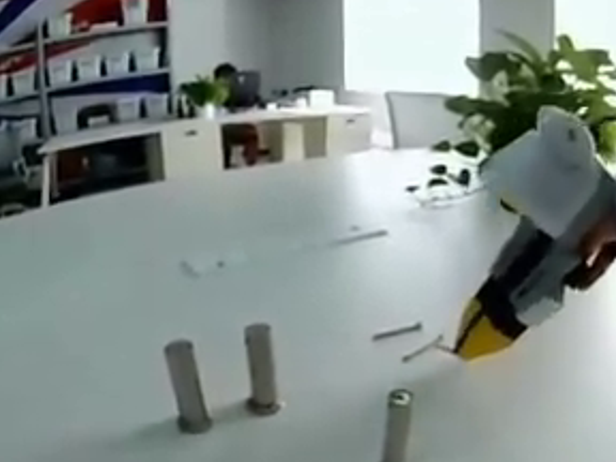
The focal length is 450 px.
Which is nearer to us in this shot, the surface at (540, 409) or the surface at (137, 97)?
surface at (540, 409)
In this photo, does the surface at (304, 116) lie less than 100 inches from the point the shot was taken from? (yes/no)
no
depth from camera for the surface at (341, 321)
In inches, please. A rough figure will do. Number only.
17
For the surface at (366, 311) and the surface at (445, 445), which is farther from the camera?
surface at (366, 311)
How far does the camera sit from the surface at (133, 86) in inches? A rough figure will do. Number only.
182
How far from the surface at (133, 86) is the surface at (445, 445) in inches? A rough figure will do. Number only.
202
